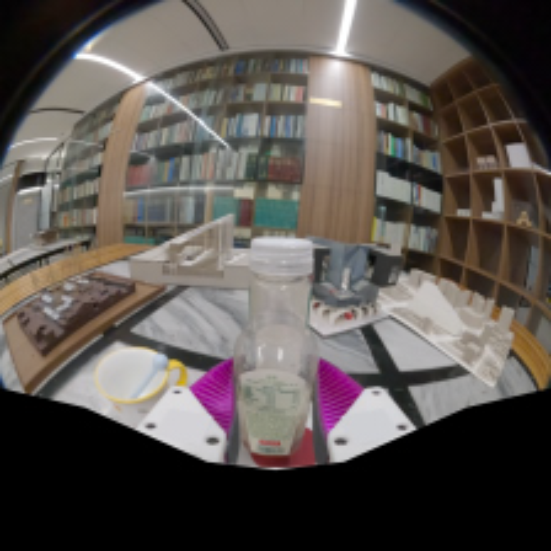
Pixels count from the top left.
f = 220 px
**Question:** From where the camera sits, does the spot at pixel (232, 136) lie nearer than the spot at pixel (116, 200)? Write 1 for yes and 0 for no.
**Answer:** 1

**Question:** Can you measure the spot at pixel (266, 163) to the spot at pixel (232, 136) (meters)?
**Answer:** 0.51

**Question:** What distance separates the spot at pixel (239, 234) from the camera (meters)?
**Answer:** 2.21

